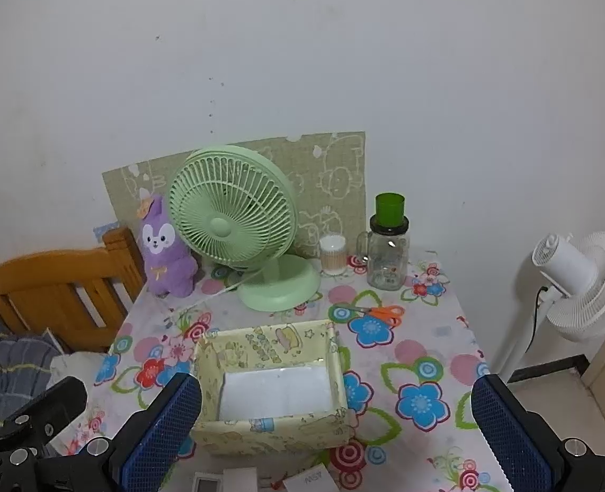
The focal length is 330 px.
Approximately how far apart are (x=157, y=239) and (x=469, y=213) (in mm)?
703

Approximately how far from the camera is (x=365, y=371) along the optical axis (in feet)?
1.552

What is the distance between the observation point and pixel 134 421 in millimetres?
75

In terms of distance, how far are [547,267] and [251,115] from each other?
70.9 cm

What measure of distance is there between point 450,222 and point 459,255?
0.338ft

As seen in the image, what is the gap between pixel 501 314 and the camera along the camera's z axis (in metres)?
0.856

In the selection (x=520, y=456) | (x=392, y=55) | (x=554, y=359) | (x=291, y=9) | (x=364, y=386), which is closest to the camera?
(x=520, y=456)

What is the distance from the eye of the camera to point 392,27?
496 mm

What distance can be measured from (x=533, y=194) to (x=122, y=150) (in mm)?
969

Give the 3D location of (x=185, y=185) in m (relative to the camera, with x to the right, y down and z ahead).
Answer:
(-0.175, -0.092, 0.461)

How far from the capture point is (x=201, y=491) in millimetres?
314

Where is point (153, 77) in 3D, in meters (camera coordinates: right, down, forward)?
(-0.306, -0.348, 0.551)

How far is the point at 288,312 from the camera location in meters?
0.612

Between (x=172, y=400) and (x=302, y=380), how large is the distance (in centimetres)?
40.9

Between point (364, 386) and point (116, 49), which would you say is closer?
point (364, 386)

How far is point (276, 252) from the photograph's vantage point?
0.535 meters

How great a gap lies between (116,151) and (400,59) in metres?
0.620

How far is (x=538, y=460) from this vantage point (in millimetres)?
50

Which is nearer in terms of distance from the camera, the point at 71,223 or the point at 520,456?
the point at 520,456

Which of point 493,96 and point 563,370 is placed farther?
point 563,370

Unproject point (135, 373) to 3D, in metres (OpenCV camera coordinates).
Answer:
(-0.317, 0.224, 0.515)

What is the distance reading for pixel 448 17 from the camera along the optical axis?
0.469m

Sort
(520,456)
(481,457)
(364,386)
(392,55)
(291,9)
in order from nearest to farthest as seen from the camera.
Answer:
(520,456) → (481,457) → (364,386) → (291,9) → (392,55)
